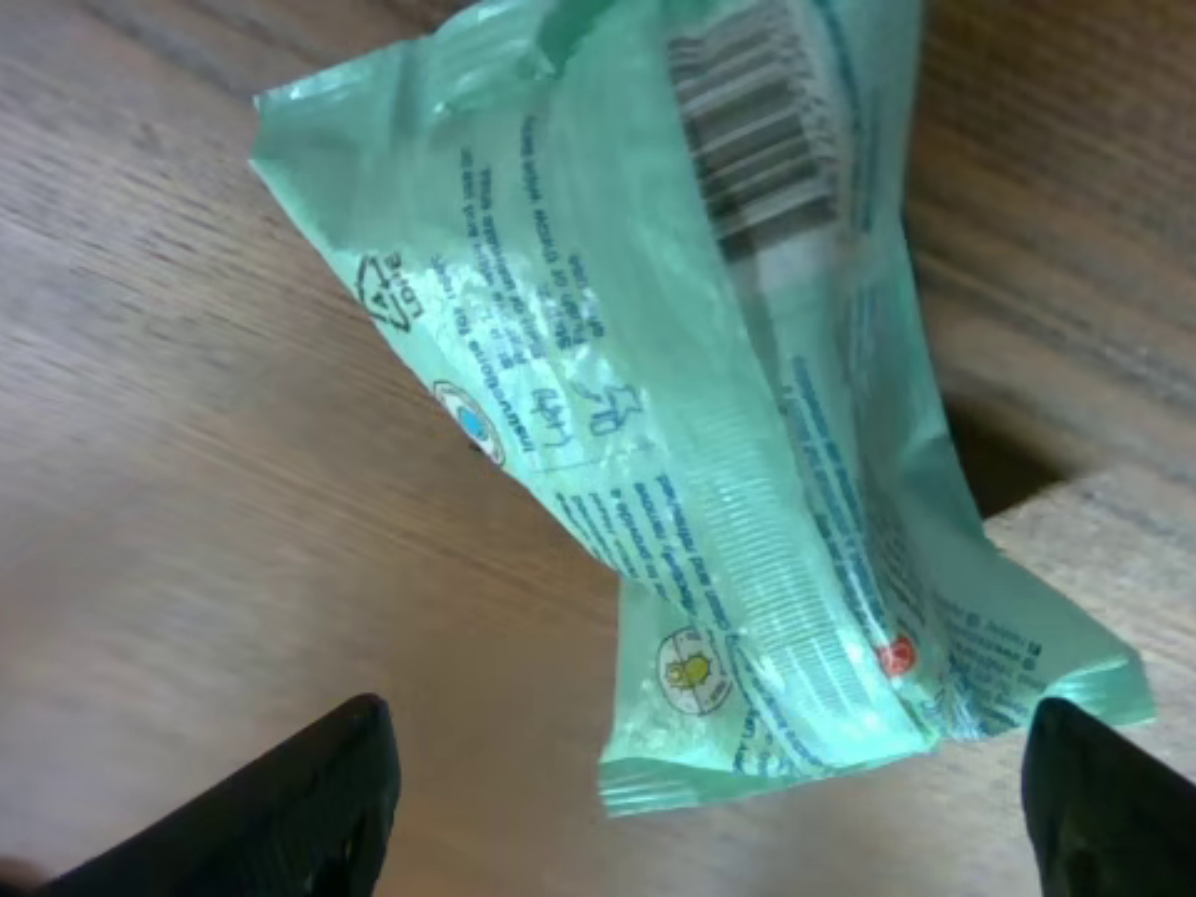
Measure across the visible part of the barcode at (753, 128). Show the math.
True span: about 1.2 cm
Endpoints: (691, 149), (823, 105)
Span in the image = sqrt((823 - 691)^2 + (149 - 105)^2) = 139 px
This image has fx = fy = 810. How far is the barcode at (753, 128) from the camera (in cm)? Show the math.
Depth = focal length * true span / span in the image = 810 * 1.2 / 139 = 7.0 cm
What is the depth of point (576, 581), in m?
0.157
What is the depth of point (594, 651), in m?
0.166
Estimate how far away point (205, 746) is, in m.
0.213
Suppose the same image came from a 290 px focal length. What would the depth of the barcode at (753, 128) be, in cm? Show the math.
Depth = focal length * true span / span in the image = 290 * 1.2 / 139 = 2.5 cm
